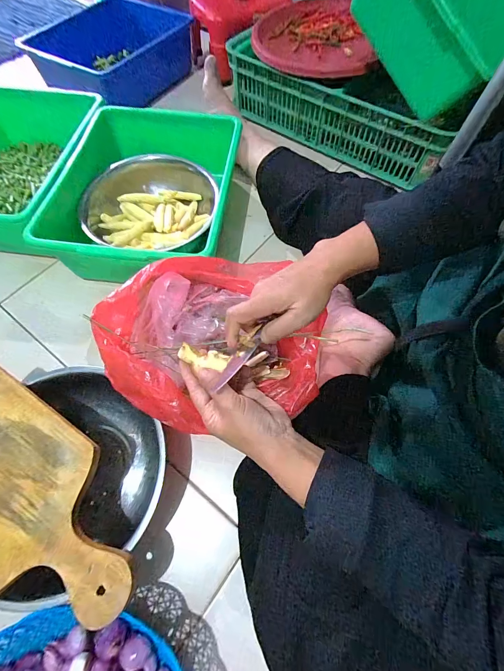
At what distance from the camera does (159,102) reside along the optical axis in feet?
2.98

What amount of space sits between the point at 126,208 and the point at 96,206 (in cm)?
10.6

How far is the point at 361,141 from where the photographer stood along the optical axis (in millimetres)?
679

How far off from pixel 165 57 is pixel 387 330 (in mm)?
1009

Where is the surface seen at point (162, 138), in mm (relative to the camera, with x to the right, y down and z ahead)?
(-213, -469, 709)

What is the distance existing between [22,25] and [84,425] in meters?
1.55

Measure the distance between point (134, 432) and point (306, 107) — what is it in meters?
0.79

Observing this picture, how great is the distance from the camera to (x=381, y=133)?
63.5 centimetres

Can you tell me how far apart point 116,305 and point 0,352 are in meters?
0.33

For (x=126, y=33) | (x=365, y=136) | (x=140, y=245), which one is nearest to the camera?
(x=140, y=245)

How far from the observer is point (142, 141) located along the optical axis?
71.4 cm

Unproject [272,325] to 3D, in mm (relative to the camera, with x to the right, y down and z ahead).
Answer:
(21, -11, 314)

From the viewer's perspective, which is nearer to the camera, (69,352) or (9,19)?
(69,352)

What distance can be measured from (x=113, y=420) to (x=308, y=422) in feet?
0.98

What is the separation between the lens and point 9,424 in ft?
1.22

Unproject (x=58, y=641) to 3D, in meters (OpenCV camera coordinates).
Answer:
(-0.214, 0.339, 0.329)

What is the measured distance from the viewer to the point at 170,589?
1.244ft

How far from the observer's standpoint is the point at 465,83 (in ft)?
1.67

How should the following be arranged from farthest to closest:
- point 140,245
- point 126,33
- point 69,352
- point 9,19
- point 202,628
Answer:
point 9,19 → point 126,33 → point 140,245 → point 69,352 → point 202,628

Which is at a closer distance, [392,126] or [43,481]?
[43,481]

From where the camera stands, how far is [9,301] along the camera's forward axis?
561 mm

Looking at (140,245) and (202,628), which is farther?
(140,245)

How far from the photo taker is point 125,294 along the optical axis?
14.09 inches
